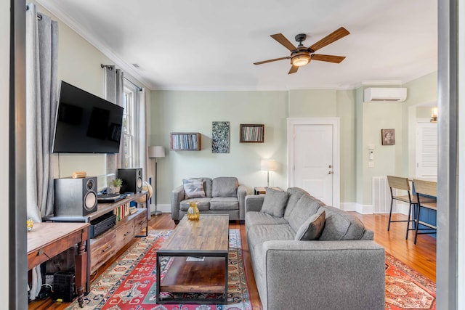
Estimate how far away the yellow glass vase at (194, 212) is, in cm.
291.2
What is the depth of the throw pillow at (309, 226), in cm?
173.4
